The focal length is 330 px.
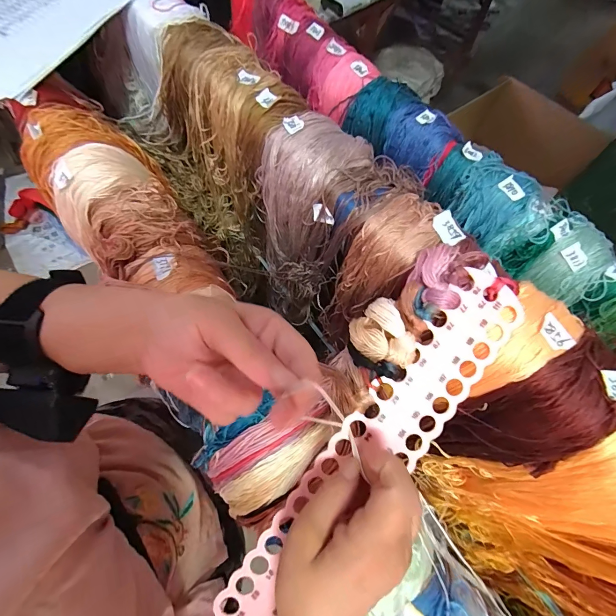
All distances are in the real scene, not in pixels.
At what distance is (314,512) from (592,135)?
55.90 inches

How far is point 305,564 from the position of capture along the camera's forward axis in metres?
0.172

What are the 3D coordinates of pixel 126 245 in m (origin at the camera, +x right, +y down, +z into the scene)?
(-0.163, -0.056, 0.292)

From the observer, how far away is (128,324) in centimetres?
19.4

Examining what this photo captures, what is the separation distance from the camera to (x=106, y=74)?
1.642 feet

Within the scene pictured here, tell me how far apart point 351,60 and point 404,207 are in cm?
30.3

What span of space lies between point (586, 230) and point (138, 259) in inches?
18.47

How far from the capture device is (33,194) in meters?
1.477

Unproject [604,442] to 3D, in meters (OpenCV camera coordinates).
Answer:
(0.188, 0.085, 0.207)

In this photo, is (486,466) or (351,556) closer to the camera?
(351,556)

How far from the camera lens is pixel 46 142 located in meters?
0.326

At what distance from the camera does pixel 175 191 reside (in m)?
0.445

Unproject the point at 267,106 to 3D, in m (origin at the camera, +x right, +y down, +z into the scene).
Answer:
(-0.039, -0.194, 0.312)

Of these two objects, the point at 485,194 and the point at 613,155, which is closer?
the point at 485,194

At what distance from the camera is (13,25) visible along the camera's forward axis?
380mm

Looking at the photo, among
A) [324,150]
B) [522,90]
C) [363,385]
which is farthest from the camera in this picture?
[522,90]

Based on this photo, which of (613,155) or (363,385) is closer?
(363,385)

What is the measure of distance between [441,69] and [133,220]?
2.095 m

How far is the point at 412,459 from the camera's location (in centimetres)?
22.5

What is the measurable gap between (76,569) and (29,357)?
128 mm

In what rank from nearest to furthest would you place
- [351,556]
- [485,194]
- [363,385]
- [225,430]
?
[351,556], [363,385], [225,430], [485,194]

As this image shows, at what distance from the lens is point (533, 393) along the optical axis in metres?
0.224
